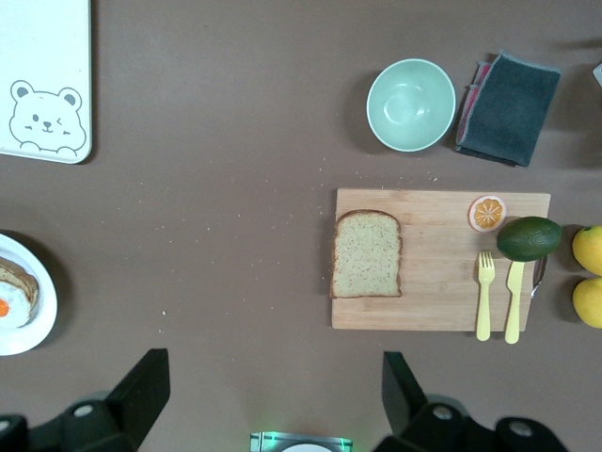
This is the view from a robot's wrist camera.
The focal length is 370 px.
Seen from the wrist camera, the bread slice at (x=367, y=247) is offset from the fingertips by 11.4 centimetres to the right.
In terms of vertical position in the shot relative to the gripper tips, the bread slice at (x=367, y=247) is further up.
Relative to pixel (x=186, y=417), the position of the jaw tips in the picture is higher.
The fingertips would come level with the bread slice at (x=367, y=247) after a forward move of 40.3 centimetres.
